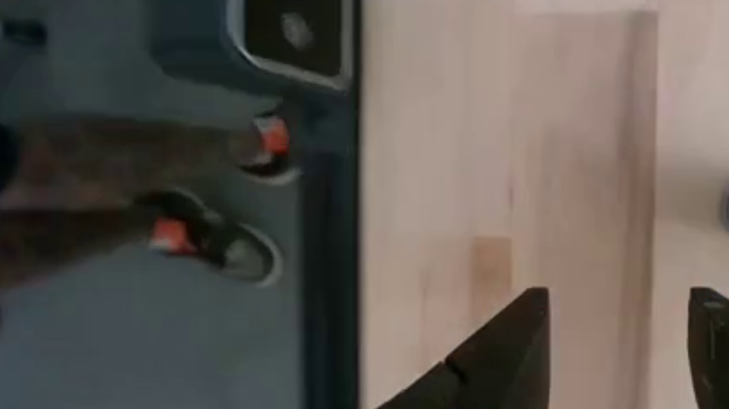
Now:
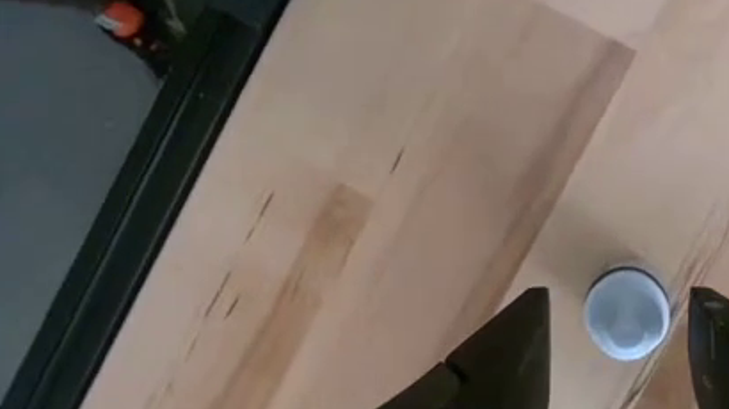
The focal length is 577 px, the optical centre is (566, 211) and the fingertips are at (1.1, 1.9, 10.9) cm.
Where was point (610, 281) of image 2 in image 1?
out of view
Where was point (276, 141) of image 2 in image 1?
[408, 231]
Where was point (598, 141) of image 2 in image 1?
[663, 97]
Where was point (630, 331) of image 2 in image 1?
out of view
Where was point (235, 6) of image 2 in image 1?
[325, 142]
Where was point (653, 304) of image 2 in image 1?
out of view
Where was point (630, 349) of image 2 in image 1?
out of view
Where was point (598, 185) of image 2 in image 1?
[682, 133]
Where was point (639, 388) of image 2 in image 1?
out of view
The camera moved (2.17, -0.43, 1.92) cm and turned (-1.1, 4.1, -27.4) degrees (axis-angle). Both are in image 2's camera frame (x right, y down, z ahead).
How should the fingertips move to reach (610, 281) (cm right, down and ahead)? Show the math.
Match in image 1: out of view, so can't triangulate
Depth by eye ≈ 12.3 cm
Right of the camera = (x - centre x) * depth / focal length = (610 - 566) * 12.3 / 577 = 0.9 cm
Down from the camera = (y - centre y) * depth / focal length = (281 - 211) * 12.3 / 577 = 1.5 cm
Offset = (right, down, depth) - fingertips = (0.9, 1.5, 12.3) - (1.1, 1.9, 10.9) = (-0.2, -0.4, 1.4) cm
Would closing now pinch that exact spot? maybe
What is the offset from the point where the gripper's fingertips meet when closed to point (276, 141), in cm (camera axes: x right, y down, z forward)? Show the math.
Match in image 1: (408, 231)
Lens distortion: small
Corrected for the turn = (408, 231) rotated by (1.1, -4.1, 27.4) degrees = (375, 134)
Parallax in x = 375 - 276 = 99 px
Pixels from centre = 375 - 566 = -191 px
Depth = (focal length * move right - pixels from centre * move ahead) / parallax = (577 * 2.17 - (-191) * 1.92) / 99 = (1252.09 - (-366.72)) / 99 = 1618.81 / 99 = 16.4 cm
Right of the camera = (x - centre x) * depth / focal length = (276 - 566) * 16.4 / 577 = -8.2 cm
Down from the camera = (y - centre y) * depth / focal length = (141 - 211) * 16.4 / 577 = -2.0 cm
Offset = (right, down, depth) - fingertips = (-8.2, -2.0, 16.4) - (1.1, 1.9, 10.9) = (-9.3, -3.9, 5.5) cm
Would closing now pinch that exact spot? no
